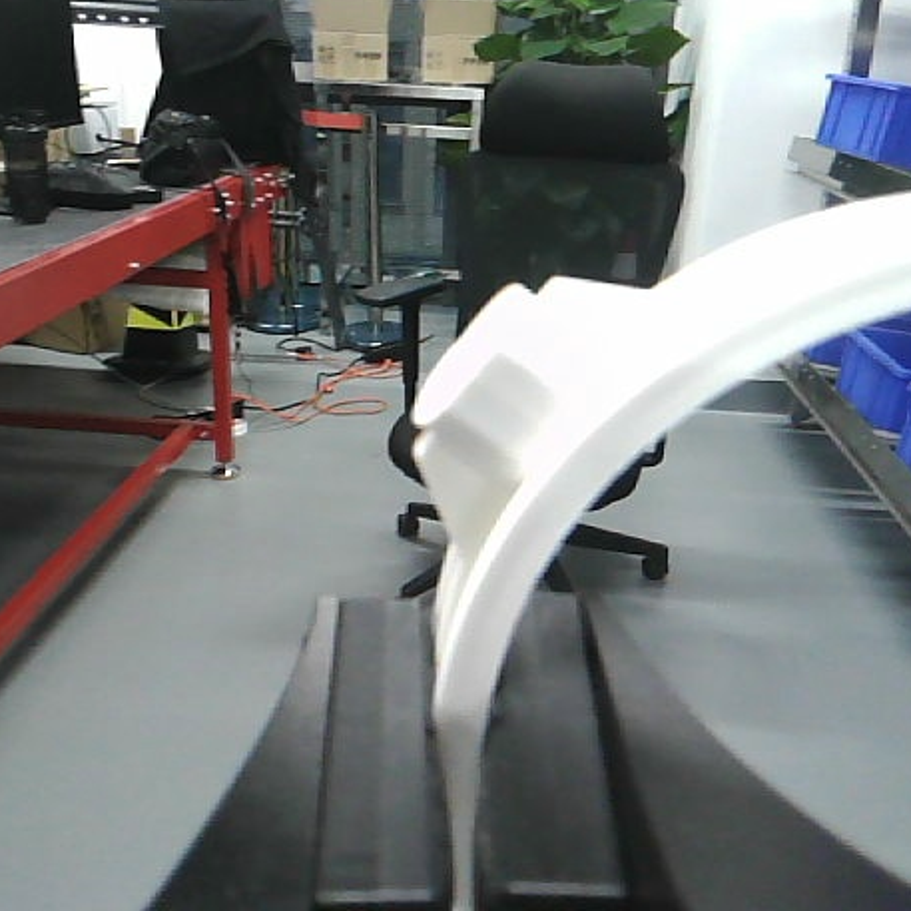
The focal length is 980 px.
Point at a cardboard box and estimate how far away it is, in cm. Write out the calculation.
Position in the image: (349, 18)
Endpoints: (313, 33), (387, 38)
Span in the image = √((387 − 313)² + (38 − 33)²) = 74 px
Physical span ≈ 25.3 cm
Depth = focal length × physical span / span in the image = 980 × 25.3 / 74 = 335.1 cm
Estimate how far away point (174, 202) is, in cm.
217.7
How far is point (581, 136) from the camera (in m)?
2.074
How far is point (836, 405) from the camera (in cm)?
235.6
